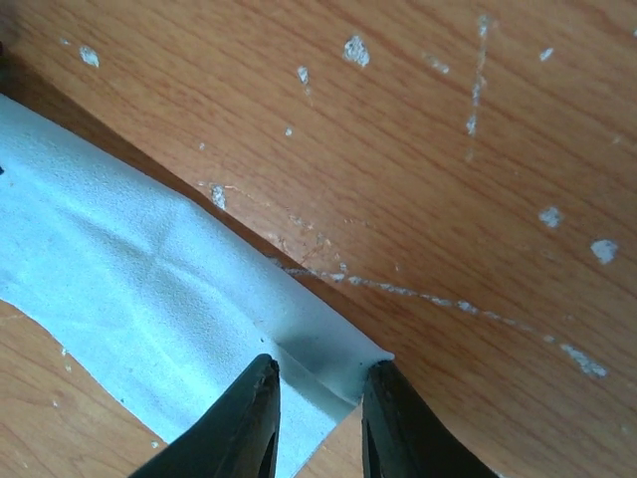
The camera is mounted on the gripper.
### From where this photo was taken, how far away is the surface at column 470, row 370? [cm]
Maybe 9.0 centimetres.

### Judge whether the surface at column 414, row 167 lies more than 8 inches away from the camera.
No

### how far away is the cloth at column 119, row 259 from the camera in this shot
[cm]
Roughly 10.1 centimetres.

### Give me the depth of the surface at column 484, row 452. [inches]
I'd say 3.7 inches.

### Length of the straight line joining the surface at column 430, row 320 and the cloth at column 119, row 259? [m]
Roughly 0.080 metres.

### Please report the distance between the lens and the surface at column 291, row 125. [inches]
Depth: 3.5 inches.

